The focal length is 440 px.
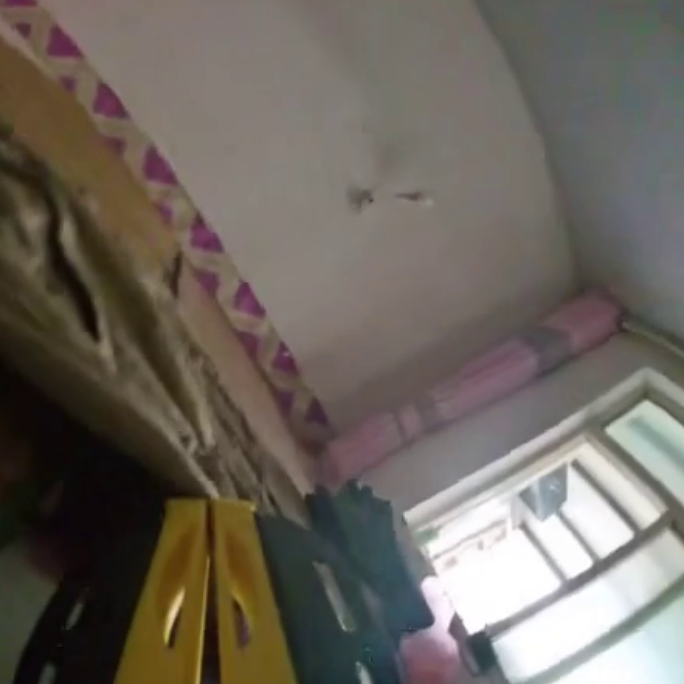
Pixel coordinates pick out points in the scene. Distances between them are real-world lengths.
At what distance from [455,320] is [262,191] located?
1237 mm

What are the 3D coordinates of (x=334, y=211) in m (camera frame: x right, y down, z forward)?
(-0.017, -0.647, 2.225)

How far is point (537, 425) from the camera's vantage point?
2.224m

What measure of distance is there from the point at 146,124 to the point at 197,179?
0.355 meters

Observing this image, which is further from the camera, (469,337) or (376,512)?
(469,337)

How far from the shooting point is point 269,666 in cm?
5.9

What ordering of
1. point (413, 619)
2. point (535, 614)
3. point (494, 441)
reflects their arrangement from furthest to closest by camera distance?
point (494, 441) → point (535, 614) → point (413, 619)

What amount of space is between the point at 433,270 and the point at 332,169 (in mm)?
734

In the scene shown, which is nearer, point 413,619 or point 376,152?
point 413,619

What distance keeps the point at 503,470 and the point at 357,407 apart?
35.01 inches

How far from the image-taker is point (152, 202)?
1950mm

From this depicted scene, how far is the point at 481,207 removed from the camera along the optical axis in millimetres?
2393

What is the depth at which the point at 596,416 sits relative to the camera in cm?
225.7

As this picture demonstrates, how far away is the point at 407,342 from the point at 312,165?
105.4cm

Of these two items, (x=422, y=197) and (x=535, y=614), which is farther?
(x=422, y=197)

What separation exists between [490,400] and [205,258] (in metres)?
1.653

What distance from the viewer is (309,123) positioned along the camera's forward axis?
2.063 meters

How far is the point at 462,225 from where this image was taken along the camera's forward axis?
2.401 metres

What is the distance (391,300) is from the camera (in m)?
2.442

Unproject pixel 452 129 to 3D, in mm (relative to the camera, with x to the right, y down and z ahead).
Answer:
(593, -1098, 2213)

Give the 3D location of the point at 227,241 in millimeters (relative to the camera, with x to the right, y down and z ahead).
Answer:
(-526, -506, 2120)

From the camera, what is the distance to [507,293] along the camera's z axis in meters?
2.609

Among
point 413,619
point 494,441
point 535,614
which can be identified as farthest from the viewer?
point 494,441
